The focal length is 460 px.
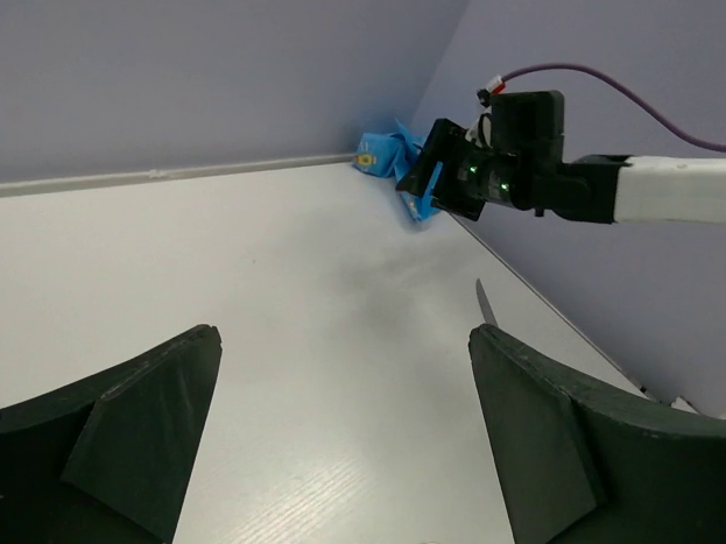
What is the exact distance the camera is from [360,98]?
87.0cm

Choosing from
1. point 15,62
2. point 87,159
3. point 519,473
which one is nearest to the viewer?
point 519,473

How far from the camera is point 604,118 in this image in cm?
74.9

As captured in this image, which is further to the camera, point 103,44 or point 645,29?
point 645,29

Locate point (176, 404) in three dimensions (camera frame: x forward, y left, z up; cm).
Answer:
(11.3, 4.7, -3.3)

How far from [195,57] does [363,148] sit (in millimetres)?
382

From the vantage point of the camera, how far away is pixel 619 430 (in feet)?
0.207

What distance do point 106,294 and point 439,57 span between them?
76.7 cm

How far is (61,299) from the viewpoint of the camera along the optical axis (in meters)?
0.473

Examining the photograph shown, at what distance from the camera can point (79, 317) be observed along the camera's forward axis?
0.467m

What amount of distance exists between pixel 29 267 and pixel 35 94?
0.665 ft

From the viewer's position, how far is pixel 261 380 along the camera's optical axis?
0.493 metres

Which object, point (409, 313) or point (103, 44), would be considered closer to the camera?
point (103, 44)

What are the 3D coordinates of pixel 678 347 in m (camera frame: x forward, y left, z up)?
(0.748, -0.525, -0.126)

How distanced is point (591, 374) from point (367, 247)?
41.1 centimetres

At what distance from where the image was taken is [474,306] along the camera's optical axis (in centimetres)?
73.3

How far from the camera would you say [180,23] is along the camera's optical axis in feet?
1.860

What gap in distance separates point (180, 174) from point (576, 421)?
0.728 meters

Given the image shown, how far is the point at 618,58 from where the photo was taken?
0.714 m

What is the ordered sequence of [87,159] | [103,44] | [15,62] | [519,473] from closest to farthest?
1. [519,473]
2. [15,62]
3. [103,44]
4. [87,159]

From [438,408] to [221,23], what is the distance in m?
0.568

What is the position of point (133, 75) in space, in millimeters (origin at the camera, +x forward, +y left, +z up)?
(575, 290, 249)

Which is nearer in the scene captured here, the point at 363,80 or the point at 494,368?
the point at 494,368
